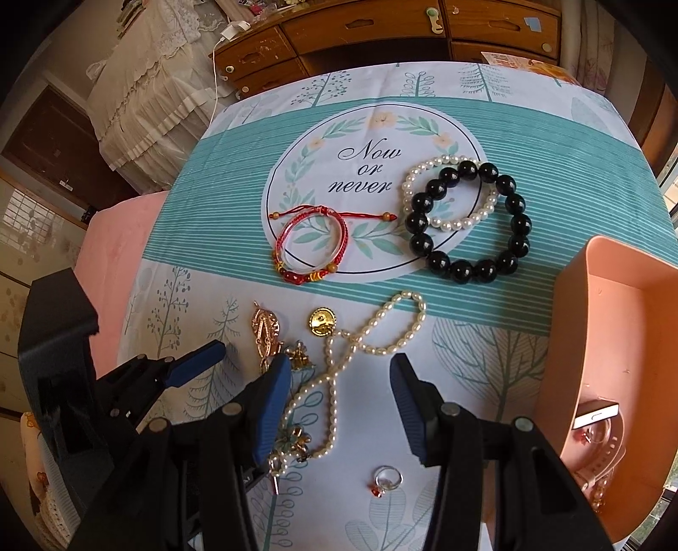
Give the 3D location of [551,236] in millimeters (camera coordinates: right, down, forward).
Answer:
(146, -39, 132)

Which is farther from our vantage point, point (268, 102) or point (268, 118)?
point (268, 102)

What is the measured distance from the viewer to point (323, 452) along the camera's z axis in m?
0.15

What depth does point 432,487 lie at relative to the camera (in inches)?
4.63

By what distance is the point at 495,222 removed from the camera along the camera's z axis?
0.15m

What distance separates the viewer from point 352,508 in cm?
12.8

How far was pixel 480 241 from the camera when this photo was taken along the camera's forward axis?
152 mm

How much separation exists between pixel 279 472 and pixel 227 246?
20.5cm

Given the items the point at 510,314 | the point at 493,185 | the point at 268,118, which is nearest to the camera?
the point at 510,314

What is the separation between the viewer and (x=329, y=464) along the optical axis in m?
0.14

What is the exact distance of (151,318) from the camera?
0.839ft

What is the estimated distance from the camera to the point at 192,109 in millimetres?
776

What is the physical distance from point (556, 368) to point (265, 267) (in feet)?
0.71

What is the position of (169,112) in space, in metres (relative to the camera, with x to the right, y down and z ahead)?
(-0.797, -0.842, 0.790)

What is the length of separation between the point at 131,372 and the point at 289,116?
32.6 cm

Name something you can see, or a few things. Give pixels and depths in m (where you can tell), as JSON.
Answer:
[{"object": "round gold brooch", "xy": [323, 321], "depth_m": 0.170}, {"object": "looped pearl necklace", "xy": [381, 328]}, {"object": "white pearl bracelet", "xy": [461, 223]}, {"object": "pink box", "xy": [563, 339]}, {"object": "small ring", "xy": [388, 477]}]

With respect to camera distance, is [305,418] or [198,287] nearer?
[305,418]

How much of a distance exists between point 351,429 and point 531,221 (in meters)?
0.18
